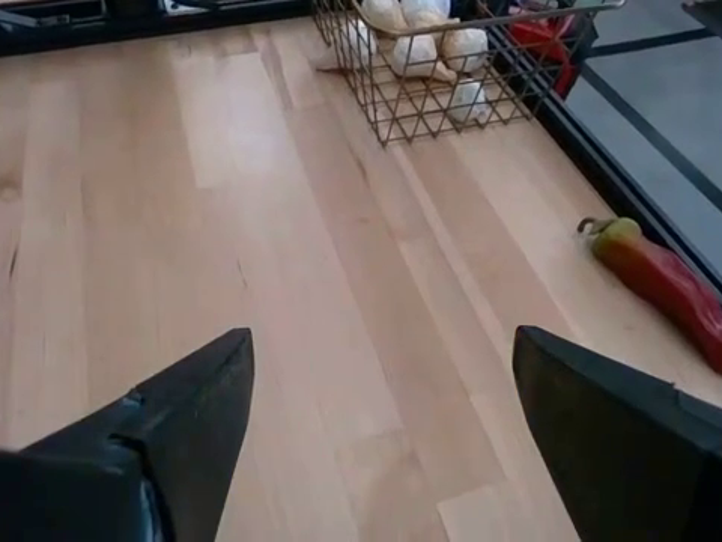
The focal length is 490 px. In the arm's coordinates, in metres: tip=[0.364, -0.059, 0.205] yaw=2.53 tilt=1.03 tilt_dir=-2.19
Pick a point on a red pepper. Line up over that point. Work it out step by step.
Red pepper: at (646, 265)
Where the gripper would land: (346, 530)
Gap right in the image ~ 0.217 m
Gap up in the image ~ 0.168 m
Image right, in the arm's axes = (cos(yaw), sin(yaw)) = (cos(2.53), sin(2.53)) = (-0.819, 0.574)
Image up, in the arm's axes = (-sin(yaw), cos(yaw)) = (-0.574, -0.819)
Move = gap right * image right + gap up * image up = 0.217 * (-0.819, 0.574) + 0.168 * (-0.574, -0.819) = (-0.274, -0.013) m
Target = tip + move = (0.364, -0.059) + (-0.274, -0.013) = (0.090, -0.072) m
Distance to move = sqrt((-0.274)**2 + (-0.013)**2) = 0.274 m
Lined up before moving (within 0.02 m)? 0.274 >= 0.02, so no
